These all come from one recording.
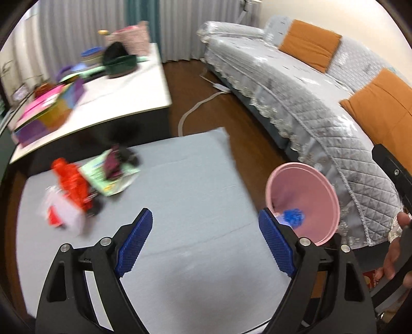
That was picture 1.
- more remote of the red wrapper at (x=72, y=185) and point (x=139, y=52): Point (x=139, y=52)
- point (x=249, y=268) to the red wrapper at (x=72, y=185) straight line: 0.381 meters
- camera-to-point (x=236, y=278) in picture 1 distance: 0.216 meters
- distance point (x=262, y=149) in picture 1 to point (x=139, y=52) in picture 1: 0.836 meters
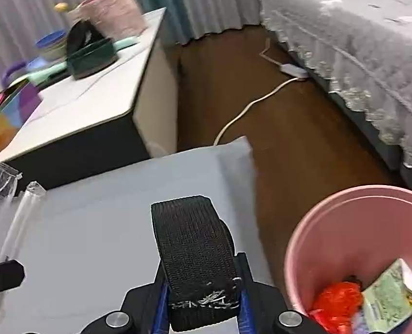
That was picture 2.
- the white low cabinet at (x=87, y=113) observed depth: 0.491 meters
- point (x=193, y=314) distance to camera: 0.092 meters
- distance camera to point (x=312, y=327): 0.072 meters
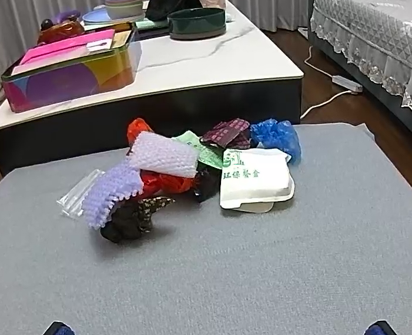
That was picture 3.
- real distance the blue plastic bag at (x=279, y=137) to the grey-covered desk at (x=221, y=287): 0.252 meters
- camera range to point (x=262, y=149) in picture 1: 0.825 meters
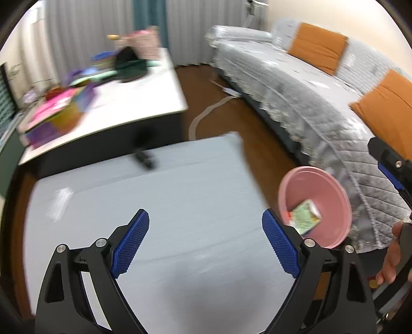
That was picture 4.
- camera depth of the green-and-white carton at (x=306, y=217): 0.464 meters
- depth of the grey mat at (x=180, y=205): 0.298 meters
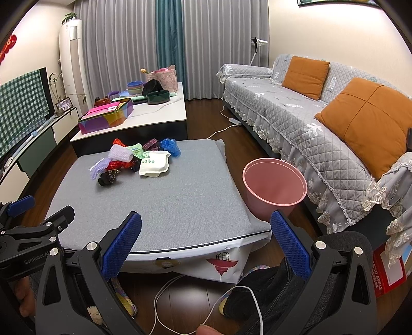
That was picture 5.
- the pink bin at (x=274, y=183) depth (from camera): 0.658 meters
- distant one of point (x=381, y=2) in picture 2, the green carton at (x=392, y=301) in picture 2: Point (x=381, y=2) in picture 2
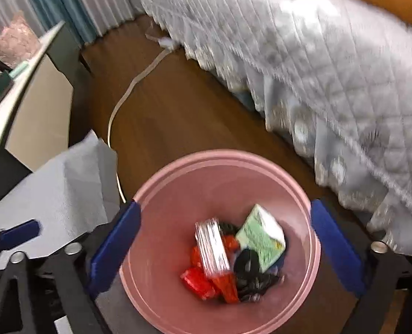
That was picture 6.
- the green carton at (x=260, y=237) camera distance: 0.393 meters
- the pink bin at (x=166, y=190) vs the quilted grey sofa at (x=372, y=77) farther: The pink bin
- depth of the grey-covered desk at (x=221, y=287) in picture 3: 0.382 meters
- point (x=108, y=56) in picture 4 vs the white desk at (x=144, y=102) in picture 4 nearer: The white desk at (x=144, y=102) in picture 4
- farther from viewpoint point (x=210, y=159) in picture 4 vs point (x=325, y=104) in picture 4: Point (x=325, y=104) in picture 4
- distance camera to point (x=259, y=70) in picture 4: 0.773 meters
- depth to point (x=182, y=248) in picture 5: 0.314 meters
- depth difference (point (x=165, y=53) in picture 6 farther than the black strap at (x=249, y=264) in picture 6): 0.674 meters
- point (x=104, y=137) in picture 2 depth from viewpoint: 0.461 meters
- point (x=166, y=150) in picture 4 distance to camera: 0.384 meters
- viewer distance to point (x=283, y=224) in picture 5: 0.092 meters
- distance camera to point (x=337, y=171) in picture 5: 0.441 meters
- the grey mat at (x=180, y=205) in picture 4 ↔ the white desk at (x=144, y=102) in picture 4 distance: 0.267 meters
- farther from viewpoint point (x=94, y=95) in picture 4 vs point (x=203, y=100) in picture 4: Point (x=203, y=100) in picture 4
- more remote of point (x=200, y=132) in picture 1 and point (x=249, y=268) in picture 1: Point (x=200, y=132) in picture 1
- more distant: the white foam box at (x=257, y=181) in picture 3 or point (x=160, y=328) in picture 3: The white foam box at (x=257, y=181) in picture 3
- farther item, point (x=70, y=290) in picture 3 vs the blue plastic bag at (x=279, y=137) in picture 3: The blue plastic bag at (x=279, y=137) in picture 3
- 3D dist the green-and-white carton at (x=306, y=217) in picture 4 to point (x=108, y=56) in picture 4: 1.131 meters
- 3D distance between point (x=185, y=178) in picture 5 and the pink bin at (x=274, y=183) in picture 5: 0.406 meters
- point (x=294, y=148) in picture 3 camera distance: 0.532 meters
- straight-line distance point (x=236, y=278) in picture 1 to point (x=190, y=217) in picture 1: 0.141 meters
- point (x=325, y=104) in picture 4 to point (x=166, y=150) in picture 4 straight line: 0.583 meters
